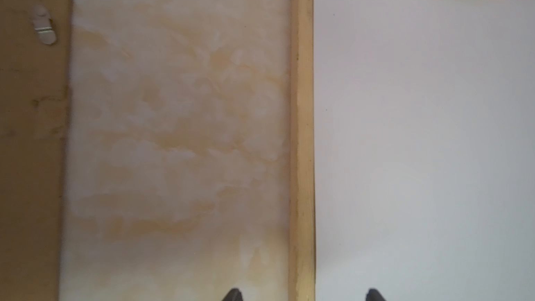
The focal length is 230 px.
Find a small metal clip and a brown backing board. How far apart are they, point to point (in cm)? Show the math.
Small metal clip: at (41, 17), depth ≈ 13.9 cm
Brown backing board: at (32, 182), depth ≈ 12.9 cm
Difference in the image plane ≈ 9.2 cm
Depth difference = 13.9 - 12.9 = 1.0 cm
Distance = √(difference in the image plane² + depth difference²) = √(9.2² + 1.0²) = 9.3 cm
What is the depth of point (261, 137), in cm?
16.8
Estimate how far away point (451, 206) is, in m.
0.208
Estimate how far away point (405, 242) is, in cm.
19.1
